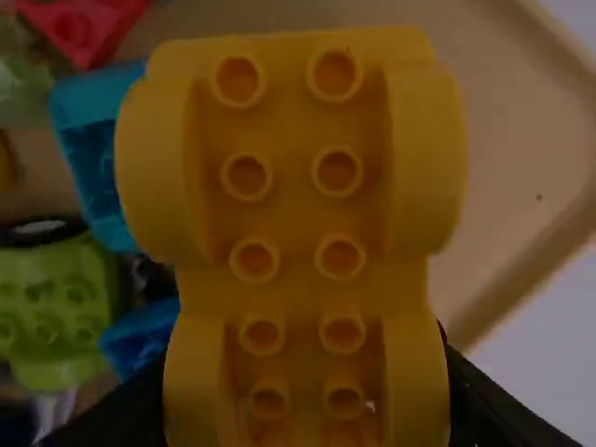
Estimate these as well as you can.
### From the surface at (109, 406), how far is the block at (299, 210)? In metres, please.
~0.047 metres

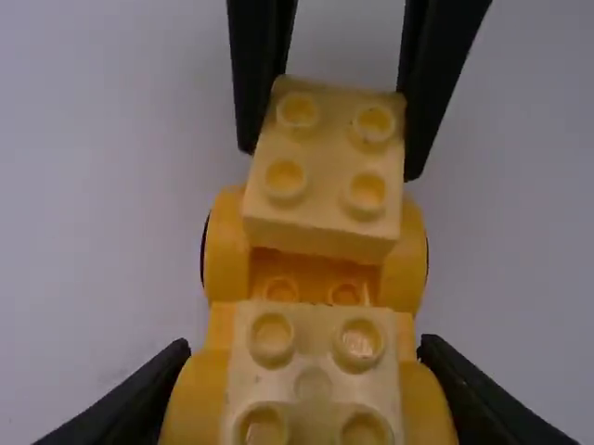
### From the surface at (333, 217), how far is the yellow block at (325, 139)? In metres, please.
~0.019 metres

